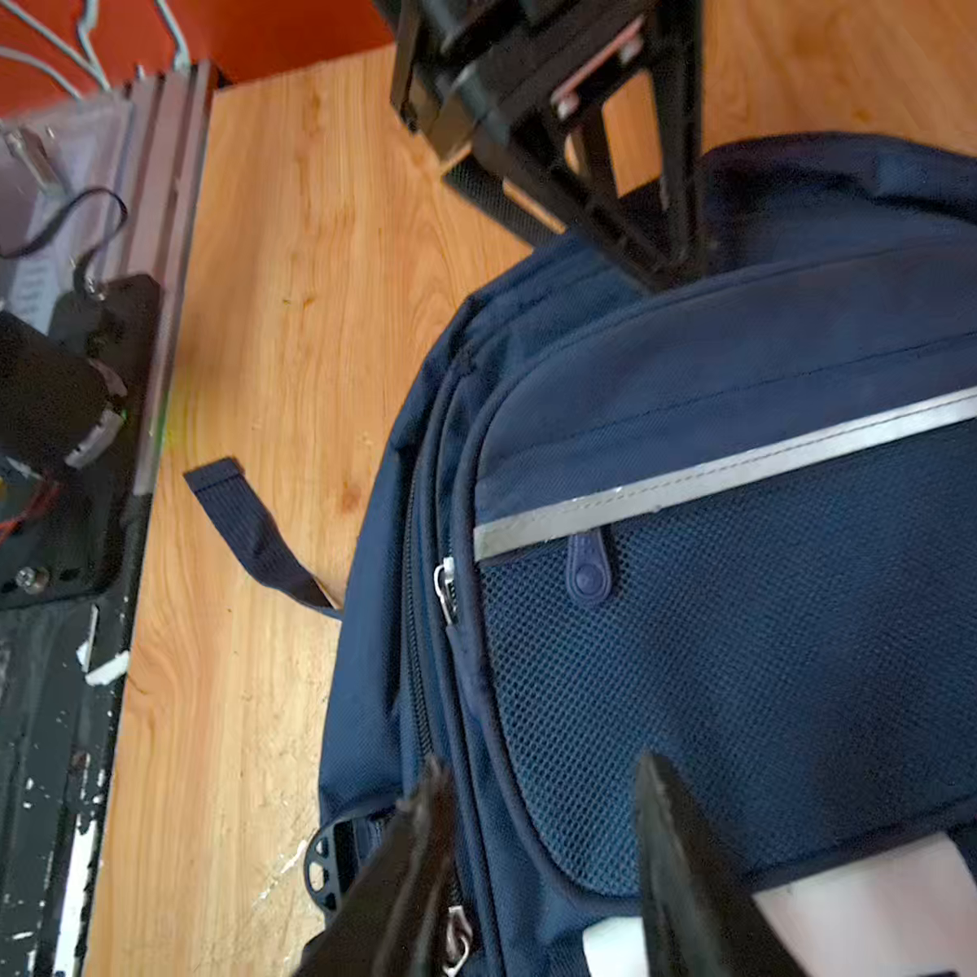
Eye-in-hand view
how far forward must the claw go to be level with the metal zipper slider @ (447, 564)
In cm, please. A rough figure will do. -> 9cm
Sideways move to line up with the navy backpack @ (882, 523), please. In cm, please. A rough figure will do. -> 11cm right
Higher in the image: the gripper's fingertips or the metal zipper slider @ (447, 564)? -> The metal zipper slider @ (447, 564)
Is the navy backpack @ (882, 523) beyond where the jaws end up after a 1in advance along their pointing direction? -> Yes
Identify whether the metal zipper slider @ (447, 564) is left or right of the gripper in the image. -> Left
